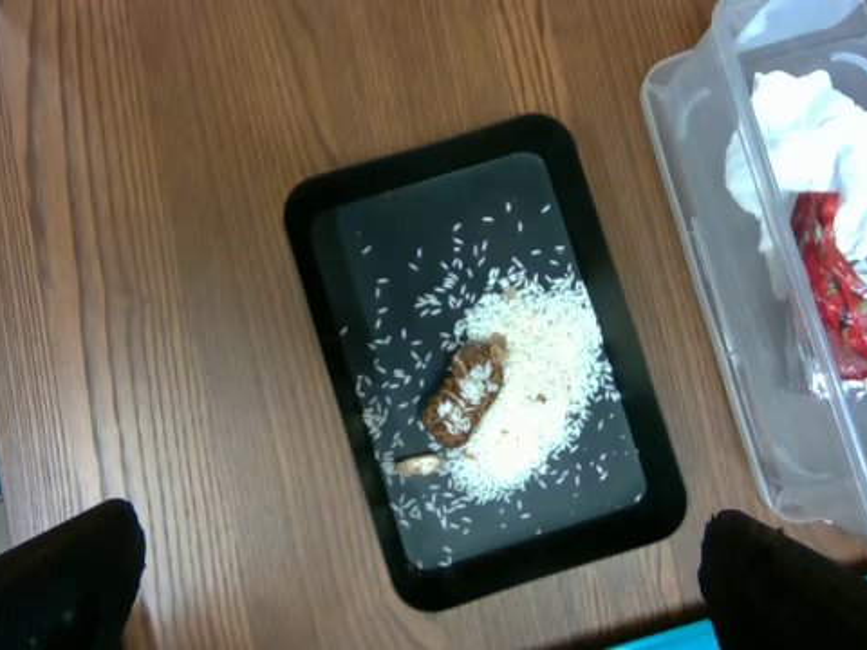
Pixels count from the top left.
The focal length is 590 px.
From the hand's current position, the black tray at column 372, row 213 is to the left.
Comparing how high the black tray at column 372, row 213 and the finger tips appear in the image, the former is higher.
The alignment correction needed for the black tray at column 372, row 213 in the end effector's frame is 35mm to the left and 33mm down.
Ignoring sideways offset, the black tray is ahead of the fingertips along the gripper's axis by 318mm.
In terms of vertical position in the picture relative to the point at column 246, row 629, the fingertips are further up.
